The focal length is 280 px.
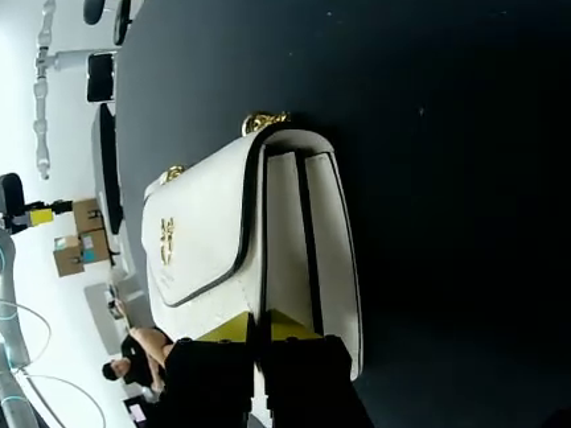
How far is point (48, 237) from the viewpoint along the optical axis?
204.8 centimetres

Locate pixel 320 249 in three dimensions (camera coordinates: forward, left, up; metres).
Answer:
(0.129, -0.016, -0.016)

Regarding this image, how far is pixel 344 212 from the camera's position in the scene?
0.412 feet

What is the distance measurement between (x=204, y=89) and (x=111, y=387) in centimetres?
413.5

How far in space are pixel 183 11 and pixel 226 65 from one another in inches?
5.52

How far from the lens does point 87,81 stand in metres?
1.24

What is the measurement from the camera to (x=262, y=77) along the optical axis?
16.6cm

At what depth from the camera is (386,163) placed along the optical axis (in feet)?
0.38

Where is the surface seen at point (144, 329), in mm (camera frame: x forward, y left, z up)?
(2028, 1177, -1005)

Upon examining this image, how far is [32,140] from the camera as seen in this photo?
1845 millimetres

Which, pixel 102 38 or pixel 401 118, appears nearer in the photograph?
pixel 401 118

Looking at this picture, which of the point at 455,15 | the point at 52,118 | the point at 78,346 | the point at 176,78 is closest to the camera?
the point at 455,15

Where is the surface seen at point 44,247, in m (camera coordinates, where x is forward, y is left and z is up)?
(2.027, 2.403, -0.366)

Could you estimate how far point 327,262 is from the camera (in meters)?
0.13

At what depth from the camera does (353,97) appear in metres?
0.12

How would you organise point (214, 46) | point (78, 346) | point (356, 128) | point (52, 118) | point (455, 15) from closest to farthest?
point (455, 15) < point (356, 128) < point (214, 46) < point (52, 118) < point (78, 346)

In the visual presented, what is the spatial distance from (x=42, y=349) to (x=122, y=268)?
4.918 feet

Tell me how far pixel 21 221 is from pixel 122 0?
1.49 m

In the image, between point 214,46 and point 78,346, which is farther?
point 78,346

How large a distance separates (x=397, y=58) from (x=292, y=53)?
6.7cm

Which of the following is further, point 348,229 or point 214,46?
point 214,46

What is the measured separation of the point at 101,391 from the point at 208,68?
4.18 meters

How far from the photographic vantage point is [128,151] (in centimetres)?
54.6
